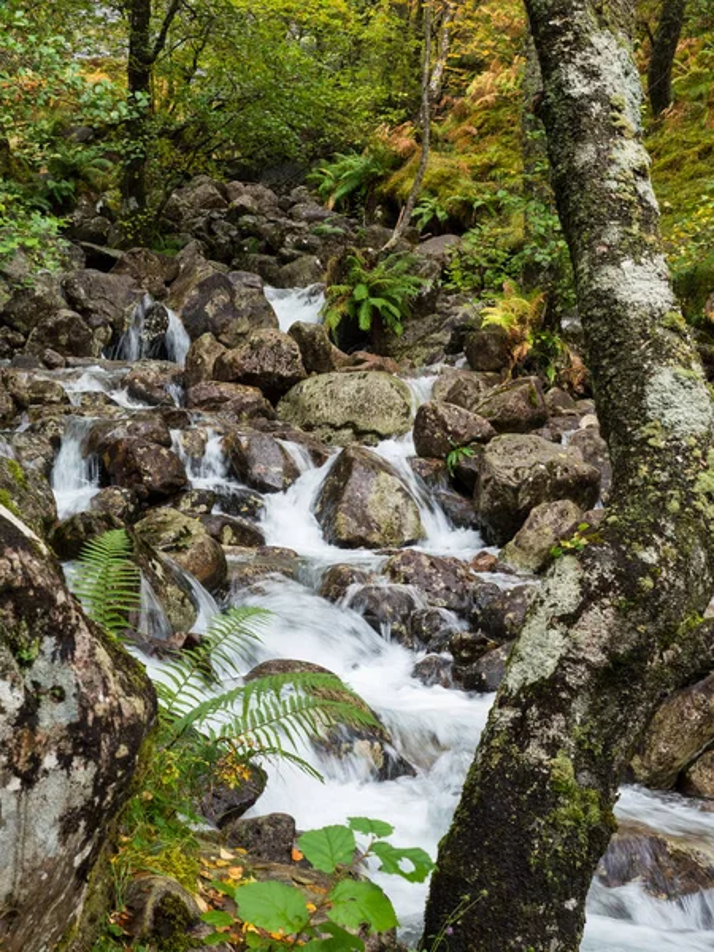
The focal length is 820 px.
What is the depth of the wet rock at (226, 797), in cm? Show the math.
Endpoints: (204, 819), (261, 768)
True span ~ 34.4 cm
Span in pixels = sqrt((261 - 204)**2 + (819 - 768)**2) = 76 px
Depth = focal length * true span / span in pixels = 820 * 34.4 / 76 = 371.2 cm
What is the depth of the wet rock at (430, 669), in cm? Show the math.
Endpoints: (412, 674), (453, 674)
True span ~ 32.4 cm
Span in pixels = 453 - 412 = 41 px
Depth = focal length * true span / span in pixels = 820 * 32.4 / 41 = 648.0 cm
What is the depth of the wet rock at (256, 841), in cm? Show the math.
Endpoints: (225, 835), (296, 835)
True span ~ 28.1 cm
Span in pixels = 296 - 225 = 71 px
Depth = focal length * true span / span in pixels = 820 * 28.1 / 71 = 324.5 cm
